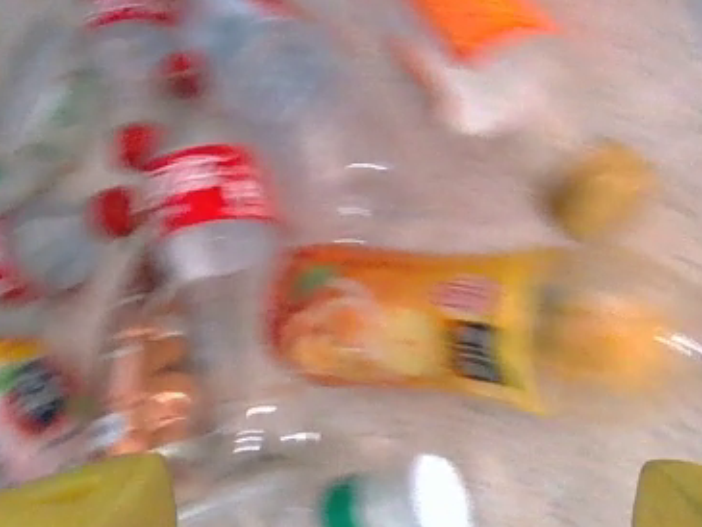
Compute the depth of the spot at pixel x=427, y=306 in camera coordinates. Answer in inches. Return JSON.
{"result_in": 11.0}
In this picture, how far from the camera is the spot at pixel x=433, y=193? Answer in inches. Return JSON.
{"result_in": 14.2}
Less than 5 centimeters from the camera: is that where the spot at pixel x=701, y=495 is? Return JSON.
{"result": false}
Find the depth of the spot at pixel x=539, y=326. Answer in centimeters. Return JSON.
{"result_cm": 26.0}
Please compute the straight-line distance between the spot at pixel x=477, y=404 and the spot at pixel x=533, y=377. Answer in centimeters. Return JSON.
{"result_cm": 7.3}
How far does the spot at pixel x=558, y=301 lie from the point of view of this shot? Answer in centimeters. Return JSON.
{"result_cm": 26.2}
